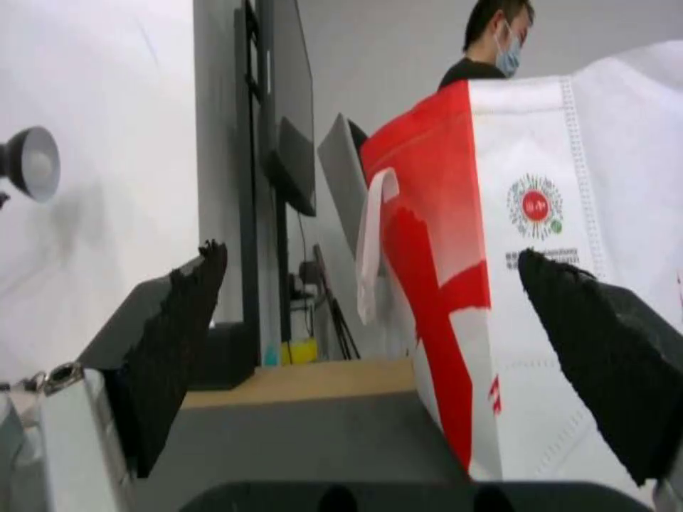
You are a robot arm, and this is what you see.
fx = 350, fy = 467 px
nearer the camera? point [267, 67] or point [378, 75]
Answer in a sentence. In the depth comparison of point [267, 67] and point [378, 75], the closer one is point [267, 67].
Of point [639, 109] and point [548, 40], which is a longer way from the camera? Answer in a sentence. Of point [639, 109] and point [548, 40], the one with the larger depth is point [548, 40].
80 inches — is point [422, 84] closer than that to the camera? no
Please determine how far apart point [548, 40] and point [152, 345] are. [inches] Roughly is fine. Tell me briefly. The estimated distance from point [152, 345] to point [548, 40] is 132 inches.
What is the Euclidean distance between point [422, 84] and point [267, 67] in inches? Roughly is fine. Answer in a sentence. A string stretched from point [422, 84] to point [267, 67] would measure 95 inches.
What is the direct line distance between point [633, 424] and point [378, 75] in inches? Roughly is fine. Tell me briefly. The distance of point [633, 424] from point [378, 75] is about 125 inches.
